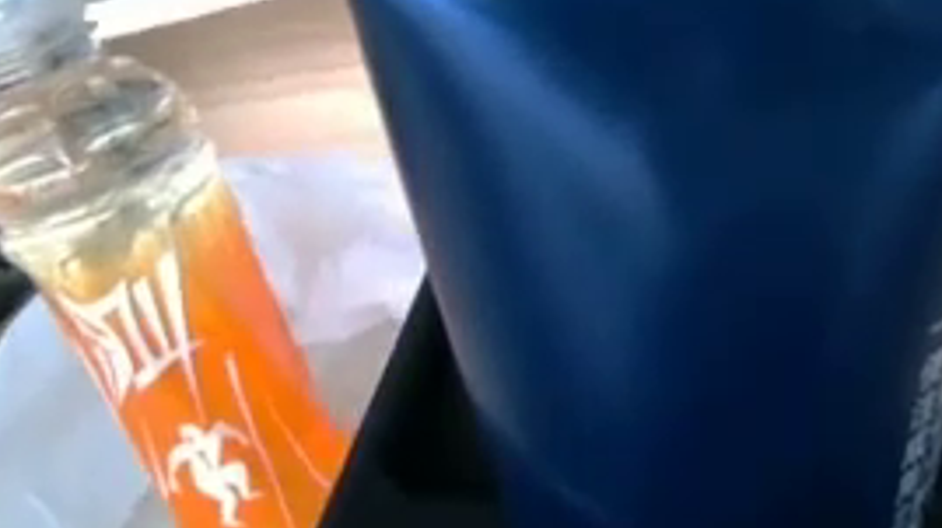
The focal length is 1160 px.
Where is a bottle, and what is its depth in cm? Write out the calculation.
Pixel: (92, 176)
Edge pixels: (49, 304), (234, 196)
Size in the image = √((234 − 49)² + (304 − 196)²) = 214 px
Physical size ≈ 6.1 cm
Distance = focal length × physical size / size in the image = 1160 × 6.1 / 214 = 33.1 cm
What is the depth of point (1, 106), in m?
0.33
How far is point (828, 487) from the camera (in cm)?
6.2
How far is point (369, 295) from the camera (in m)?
0.47
